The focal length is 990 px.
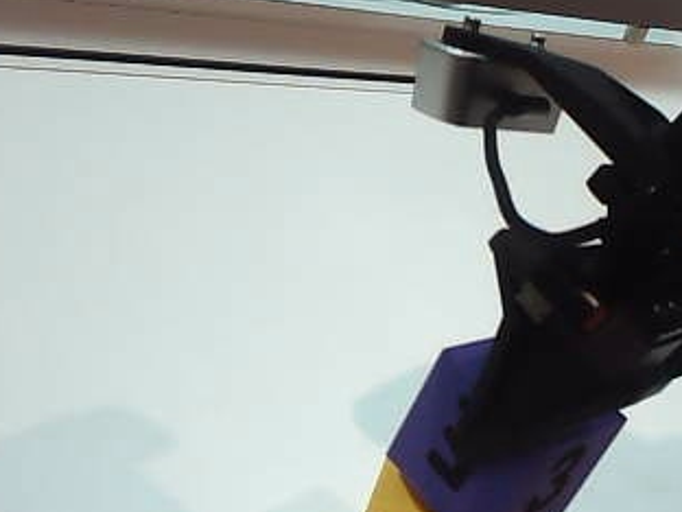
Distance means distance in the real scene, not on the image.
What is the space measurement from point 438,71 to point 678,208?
94 mm

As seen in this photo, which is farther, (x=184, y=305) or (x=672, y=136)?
(x=184, y=305)

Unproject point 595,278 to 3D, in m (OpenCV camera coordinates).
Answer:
(0.068, 0.006, 0.259)

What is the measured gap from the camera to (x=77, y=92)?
2.098 feet

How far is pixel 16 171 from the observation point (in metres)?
0.551

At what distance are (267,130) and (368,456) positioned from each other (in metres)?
0.294

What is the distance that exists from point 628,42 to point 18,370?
838mm

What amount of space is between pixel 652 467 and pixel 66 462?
0.271 metres

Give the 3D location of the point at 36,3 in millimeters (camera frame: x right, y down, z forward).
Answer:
(-206, -173, 731)

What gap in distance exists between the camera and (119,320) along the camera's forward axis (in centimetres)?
47.0

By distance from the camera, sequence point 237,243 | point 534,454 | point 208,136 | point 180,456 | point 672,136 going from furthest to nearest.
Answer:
point 208,136 > point 237,243 > point 180,456 > point 534,454 > point 672,136

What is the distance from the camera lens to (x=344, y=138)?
0.689 metres

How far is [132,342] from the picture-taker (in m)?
0.461

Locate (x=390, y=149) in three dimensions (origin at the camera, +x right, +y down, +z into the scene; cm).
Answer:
(3.4, -7.3, 69.2)

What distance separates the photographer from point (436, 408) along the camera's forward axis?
331 millimetres

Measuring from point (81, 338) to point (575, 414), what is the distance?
247mm

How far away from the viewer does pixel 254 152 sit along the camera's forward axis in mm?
637

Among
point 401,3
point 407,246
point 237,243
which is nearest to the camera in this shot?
point 237,243

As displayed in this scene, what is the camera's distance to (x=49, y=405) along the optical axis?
0.416 m

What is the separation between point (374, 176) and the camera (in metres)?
0.655

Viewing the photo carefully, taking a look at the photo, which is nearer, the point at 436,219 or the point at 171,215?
the point at 171,215

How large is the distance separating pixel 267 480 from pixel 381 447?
5.8 cm
